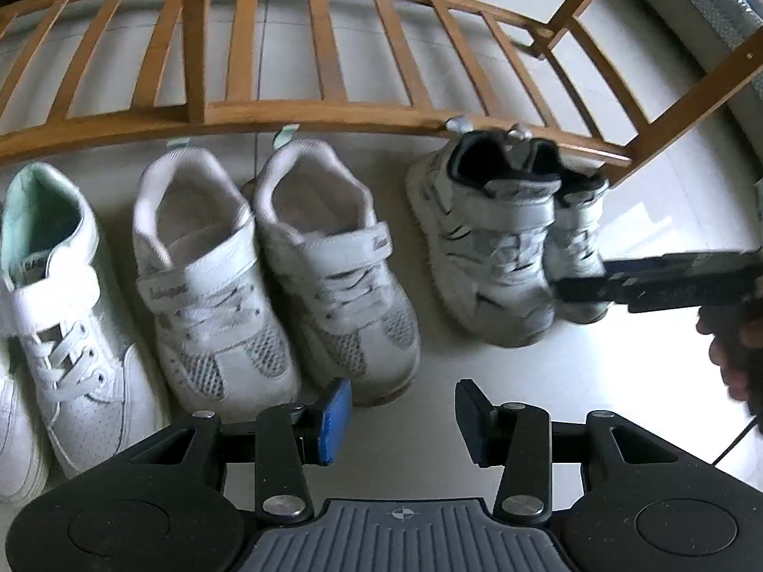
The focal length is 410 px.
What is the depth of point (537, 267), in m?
0.257
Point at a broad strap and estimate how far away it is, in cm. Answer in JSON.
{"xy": [170, 290], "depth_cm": 16.1}
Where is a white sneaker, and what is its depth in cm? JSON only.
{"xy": [327, 246], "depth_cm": 18.7}
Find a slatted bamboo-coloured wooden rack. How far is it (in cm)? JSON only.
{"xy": [240, 112], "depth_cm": 21.9}
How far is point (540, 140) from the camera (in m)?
0.262
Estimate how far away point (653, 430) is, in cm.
32.1
